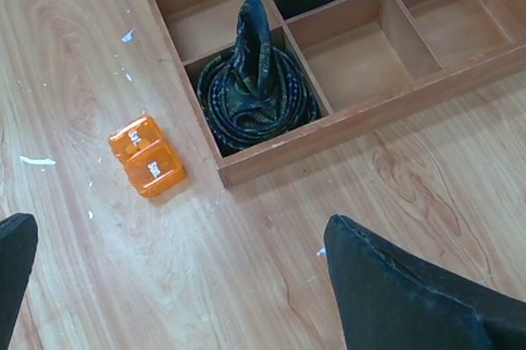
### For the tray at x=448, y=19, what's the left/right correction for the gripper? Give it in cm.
20.9 cm to the right.

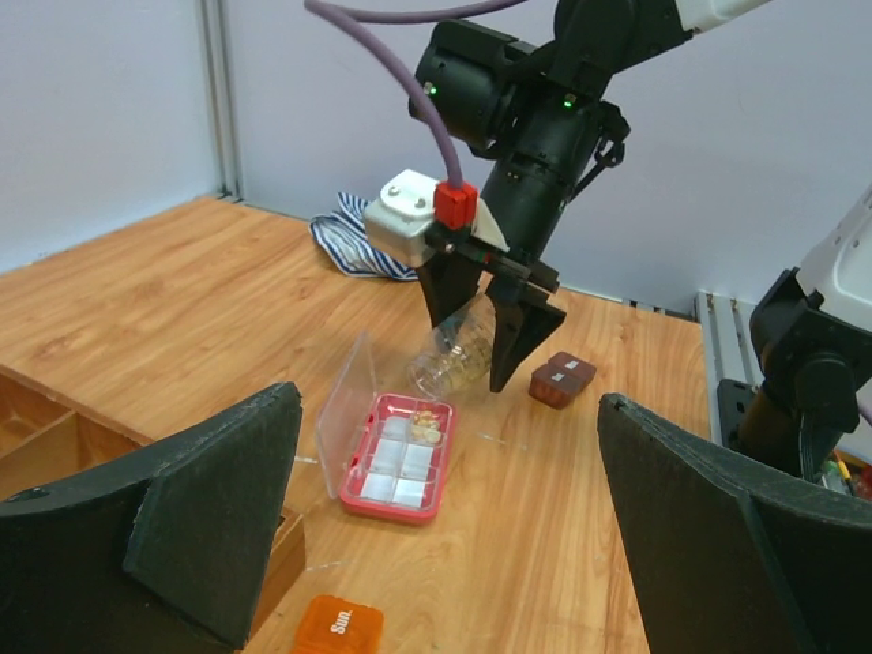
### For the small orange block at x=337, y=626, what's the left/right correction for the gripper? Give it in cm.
5.2 cm to the left.

